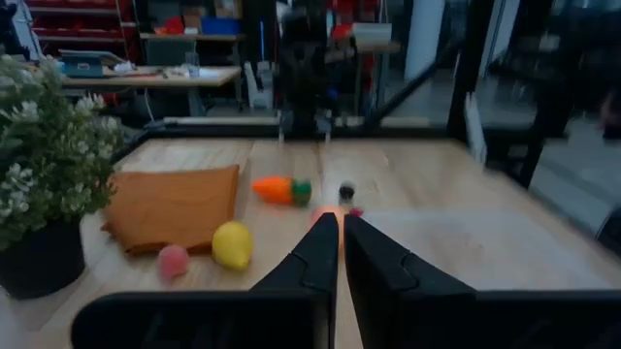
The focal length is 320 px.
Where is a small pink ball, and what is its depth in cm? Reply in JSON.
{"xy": [173, 260], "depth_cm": 32.5}
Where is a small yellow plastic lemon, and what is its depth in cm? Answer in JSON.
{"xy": [231, 242], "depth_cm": 32.9}
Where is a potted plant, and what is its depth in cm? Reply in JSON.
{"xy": [59, 142], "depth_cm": 24.5}
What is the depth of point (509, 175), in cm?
57.9
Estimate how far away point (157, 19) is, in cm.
456.6
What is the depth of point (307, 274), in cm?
6.5
